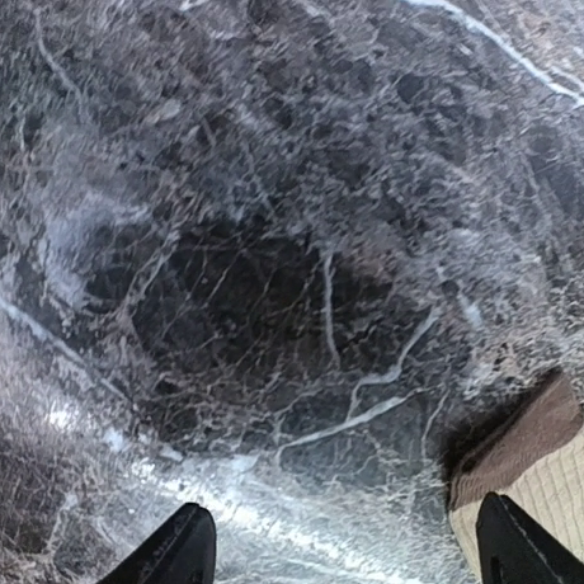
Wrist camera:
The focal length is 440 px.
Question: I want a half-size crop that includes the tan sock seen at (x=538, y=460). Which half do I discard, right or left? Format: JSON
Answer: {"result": "left"}

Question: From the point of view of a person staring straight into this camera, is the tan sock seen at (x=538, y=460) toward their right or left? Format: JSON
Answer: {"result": "left"}

